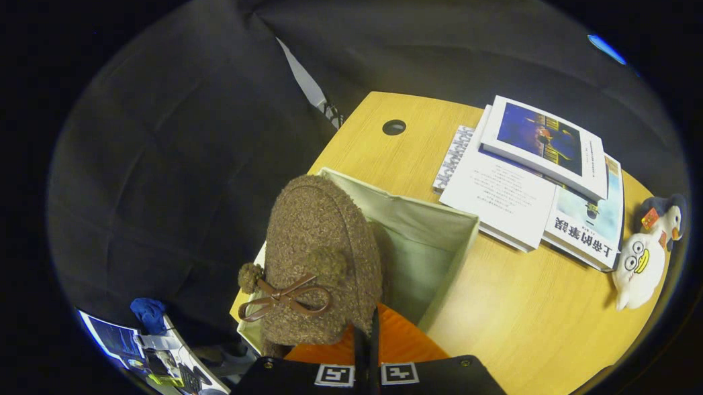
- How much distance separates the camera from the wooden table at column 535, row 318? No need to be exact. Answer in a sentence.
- That's 8 inches.
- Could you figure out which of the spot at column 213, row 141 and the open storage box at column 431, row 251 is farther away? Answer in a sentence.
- It's the spot at column 213, row 141.
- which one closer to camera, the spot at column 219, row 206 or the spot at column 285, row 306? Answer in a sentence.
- It's the spot at column 285, row 306.
